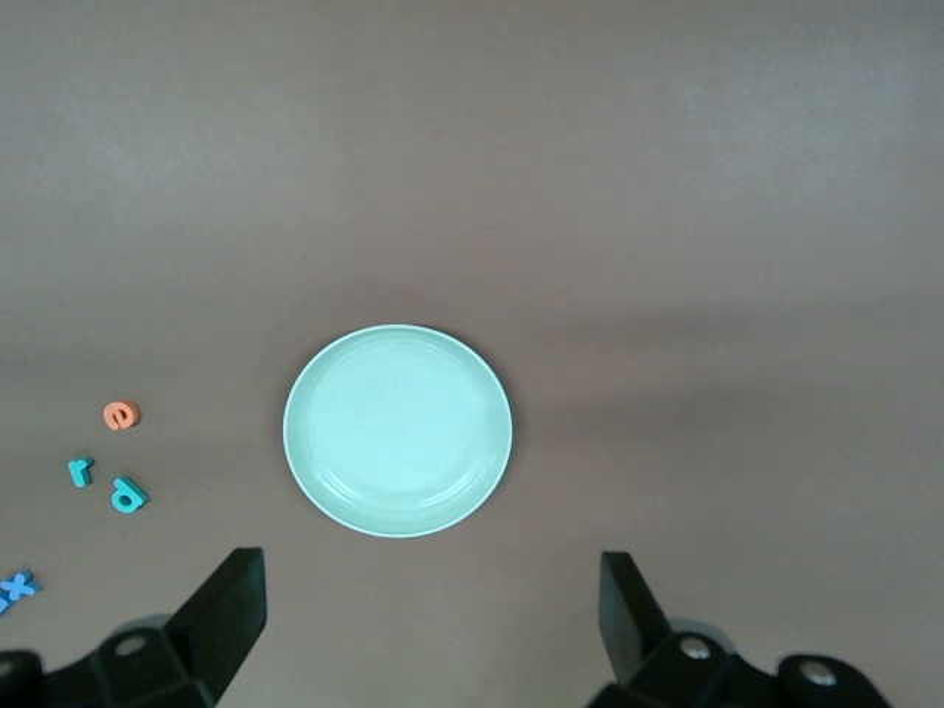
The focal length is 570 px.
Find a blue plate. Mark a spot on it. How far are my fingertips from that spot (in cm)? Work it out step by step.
Where the fingertips would meet: at (438, 564), depth: about 16.4 cm
Blue plate: at (398, 428), depth: about 52.0 cm
Ahead = object depth - fingertip depth = 52.0 - 16.4 = 35.6 cm
Right of the fingertips: about -5.9 cm
Down from the fingertips: about 0.6 cm
Distance = sqrt(ahead^2 + right^2 + down^2) = sqrt(35.6^2 + (-5.9)^2 + 0.6^2) = 36.1 cm
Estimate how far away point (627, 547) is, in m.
0.563
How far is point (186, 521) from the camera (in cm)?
53.3
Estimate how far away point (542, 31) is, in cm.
45.0
